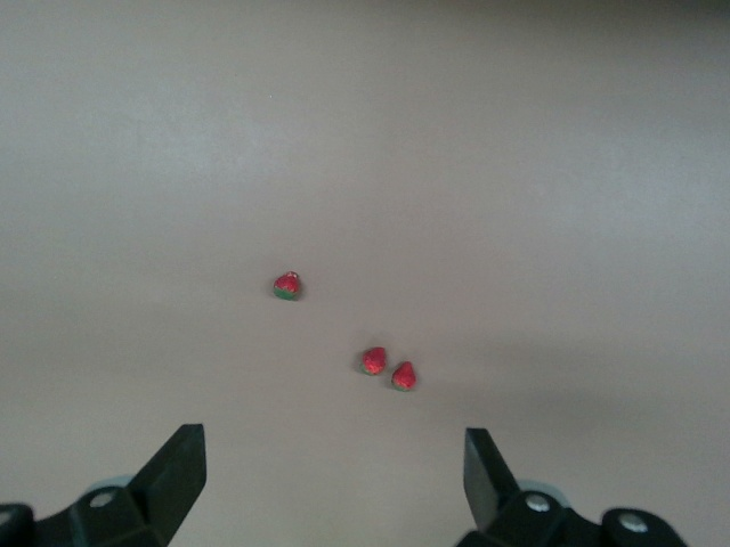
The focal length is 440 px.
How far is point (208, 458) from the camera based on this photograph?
631mm

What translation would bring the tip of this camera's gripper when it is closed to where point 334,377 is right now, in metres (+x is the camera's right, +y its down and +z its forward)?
(-0.035, 0.083, 0.451)

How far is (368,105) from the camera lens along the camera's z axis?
22.06 inches

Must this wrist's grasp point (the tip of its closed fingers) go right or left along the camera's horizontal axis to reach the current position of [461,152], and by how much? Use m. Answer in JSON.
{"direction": "right", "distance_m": 0.131}

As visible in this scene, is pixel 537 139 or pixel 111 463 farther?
pixel 111 463

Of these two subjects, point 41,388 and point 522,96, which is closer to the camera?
point 522,96

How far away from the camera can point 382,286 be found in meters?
0.596

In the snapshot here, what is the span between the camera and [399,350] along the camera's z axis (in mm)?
608

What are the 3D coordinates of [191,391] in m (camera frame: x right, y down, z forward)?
(-0.248, 0.163, 0.616)

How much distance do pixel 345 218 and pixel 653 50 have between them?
44.1 cm

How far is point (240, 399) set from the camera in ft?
2.030

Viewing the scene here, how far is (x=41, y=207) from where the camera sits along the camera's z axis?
1.905 ft

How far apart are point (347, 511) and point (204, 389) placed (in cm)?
27.3

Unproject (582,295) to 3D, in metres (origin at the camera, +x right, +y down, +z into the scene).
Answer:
(0.290, 0.028, 0.594)

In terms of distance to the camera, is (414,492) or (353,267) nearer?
(353,267)

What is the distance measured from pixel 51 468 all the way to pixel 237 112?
575mm

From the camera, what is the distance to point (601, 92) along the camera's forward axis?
55.6cm

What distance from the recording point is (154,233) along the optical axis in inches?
23.04

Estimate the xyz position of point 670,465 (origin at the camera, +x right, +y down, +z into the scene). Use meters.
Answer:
(0.434, 0.274, 0.628)

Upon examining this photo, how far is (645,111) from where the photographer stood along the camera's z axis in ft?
1.832

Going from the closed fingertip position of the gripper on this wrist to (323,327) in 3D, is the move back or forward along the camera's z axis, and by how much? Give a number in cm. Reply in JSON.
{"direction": "forward", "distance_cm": 44.1}

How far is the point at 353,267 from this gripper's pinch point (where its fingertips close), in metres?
0.434

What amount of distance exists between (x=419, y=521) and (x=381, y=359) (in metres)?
0.259

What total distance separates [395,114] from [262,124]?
170 millimetres

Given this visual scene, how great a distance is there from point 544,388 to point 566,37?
461 mm
